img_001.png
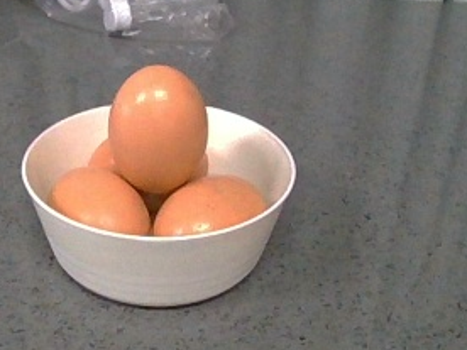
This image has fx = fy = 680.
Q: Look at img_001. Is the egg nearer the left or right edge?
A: left
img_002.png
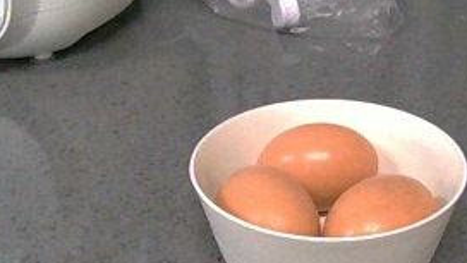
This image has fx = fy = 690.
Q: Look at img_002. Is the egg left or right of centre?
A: right
